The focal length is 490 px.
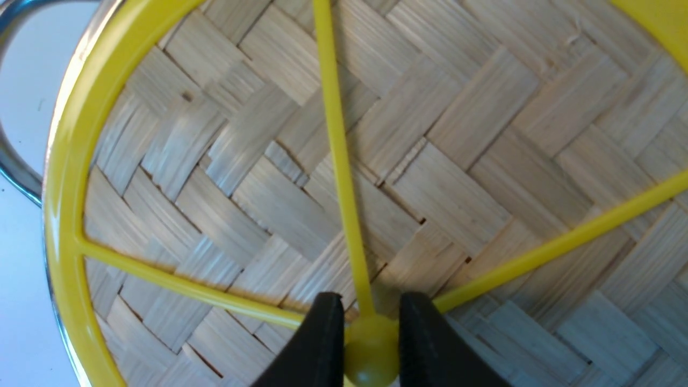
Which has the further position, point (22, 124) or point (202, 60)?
point (22, 124)

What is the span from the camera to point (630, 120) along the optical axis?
0.104 meters

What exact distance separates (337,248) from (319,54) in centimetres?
4.5

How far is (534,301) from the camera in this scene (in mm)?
113

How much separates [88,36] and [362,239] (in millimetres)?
82

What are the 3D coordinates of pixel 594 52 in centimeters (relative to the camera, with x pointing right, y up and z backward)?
(5.1, 3.2, -10.3)

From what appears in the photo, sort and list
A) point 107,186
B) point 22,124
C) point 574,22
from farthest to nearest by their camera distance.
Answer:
point 22,124, point 107,186, point 574,22

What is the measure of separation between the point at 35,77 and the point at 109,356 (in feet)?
0.565

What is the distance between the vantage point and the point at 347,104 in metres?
0.113

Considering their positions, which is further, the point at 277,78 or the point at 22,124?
the point at 22,124

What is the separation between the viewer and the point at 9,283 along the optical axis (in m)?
0.259

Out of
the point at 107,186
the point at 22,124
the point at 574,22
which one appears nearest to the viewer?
the point at 574,22

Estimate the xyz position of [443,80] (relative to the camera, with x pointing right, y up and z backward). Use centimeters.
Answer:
(2.0, 2.7, -10.9)

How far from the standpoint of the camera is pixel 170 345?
130mm

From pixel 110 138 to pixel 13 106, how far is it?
0.541 ft

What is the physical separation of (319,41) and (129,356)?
9.8cm

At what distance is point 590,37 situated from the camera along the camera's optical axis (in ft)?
0.337

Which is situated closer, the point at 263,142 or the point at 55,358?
the point at 263,142

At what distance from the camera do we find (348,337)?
11.1 centimetres

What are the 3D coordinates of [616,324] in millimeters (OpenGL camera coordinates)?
(59, -28, -111)

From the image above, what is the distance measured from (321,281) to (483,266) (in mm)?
39

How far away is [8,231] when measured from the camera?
0.255 meters

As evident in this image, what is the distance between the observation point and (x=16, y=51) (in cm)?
24.1
